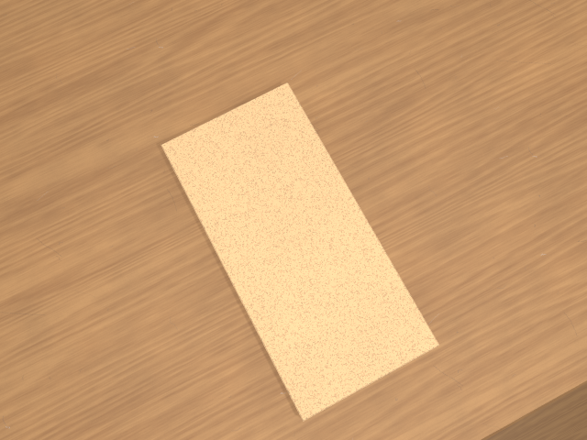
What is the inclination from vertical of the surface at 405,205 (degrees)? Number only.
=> 90
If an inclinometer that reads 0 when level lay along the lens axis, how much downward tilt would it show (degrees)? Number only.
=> 76
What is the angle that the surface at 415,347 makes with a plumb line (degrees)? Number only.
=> 90
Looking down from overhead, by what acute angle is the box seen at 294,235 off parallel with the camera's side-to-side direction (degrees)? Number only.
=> 62
